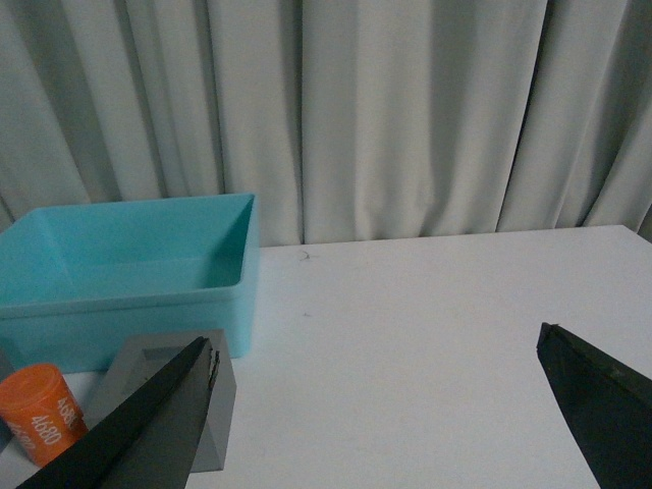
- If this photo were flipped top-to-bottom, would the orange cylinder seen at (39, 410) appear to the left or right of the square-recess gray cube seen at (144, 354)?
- left
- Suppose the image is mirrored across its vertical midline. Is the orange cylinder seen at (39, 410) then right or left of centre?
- right
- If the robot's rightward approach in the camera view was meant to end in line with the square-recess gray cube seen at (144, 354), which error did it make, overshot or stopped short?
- overshot
